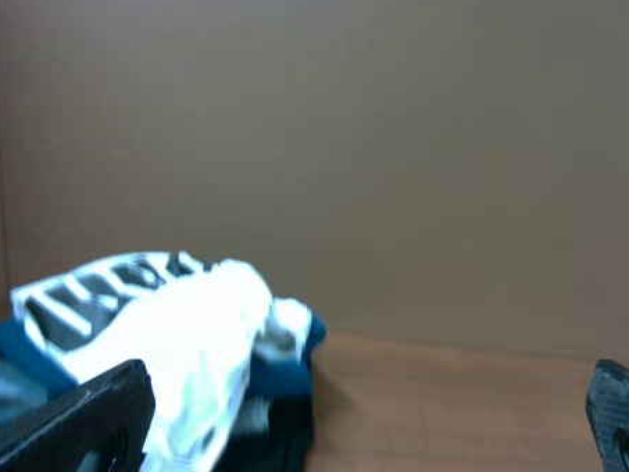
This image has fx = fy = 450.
need to line up on the black garment at [272, 451], how much each way
Measure in m. Round it.
0.09 m left; 0.27 m down
Robot self-check: advance 0.13 m in gripper direction; still short of the black garment at [272, 451]? True or false?
true
